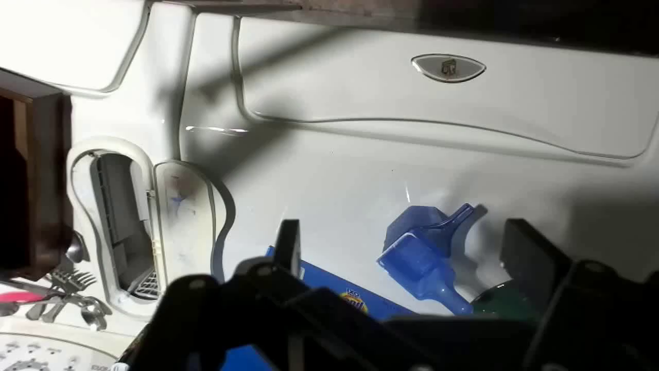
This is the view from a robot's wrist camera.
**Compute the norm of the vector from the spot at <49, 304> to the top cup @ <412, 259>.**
0.656m

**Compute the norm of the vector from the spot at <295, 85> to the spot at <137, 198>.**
0.313m

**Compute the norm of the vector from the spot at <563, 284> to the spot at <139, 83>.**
0.536m

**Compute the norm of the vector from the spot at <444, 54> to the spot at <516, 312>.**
0.387m

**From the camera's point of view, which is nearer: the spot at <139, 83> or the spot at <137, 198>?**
the spot at <139, 83>

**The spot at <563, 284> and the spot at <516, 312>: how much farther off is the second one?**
0.458m

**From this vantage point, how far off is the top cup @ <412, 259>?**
0.446m

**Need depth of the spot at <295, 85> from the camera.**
0.487m

